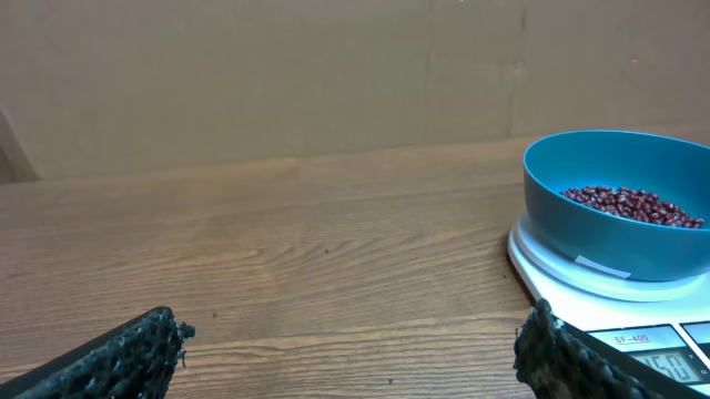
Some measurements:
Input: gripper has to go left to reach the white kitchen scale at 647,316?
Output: No
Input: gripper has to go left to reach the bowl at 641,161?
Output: No
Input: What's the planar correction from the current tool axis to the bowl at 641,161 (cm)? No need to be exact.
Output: Go 27cm right and 4cm down.
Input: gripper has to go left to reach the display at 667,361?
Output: No
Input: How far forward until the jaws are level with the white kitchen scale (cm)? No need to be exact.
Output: 13cm.
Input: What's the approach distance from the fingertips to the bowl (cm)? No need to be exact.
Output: The bowl: 25cm.
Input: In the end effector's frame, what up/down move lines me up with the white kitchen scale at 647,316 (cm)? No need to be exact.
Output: Move 12cm down.
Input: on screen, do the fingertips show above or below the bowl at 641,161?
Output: The fingertips appear below the bowl at 641,161 in the image.
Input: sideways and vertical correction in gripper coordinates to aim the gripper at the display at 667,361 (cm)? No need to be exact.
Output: Shift 20cm right and 13cm down.
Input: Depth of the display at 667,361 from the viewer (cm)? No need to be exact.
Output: Maybe 23cm.
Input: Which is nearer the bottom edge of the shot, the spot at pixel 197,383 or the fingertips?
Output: The spot at pixel 197,383 is closer to the bottom edge than the fingertips.
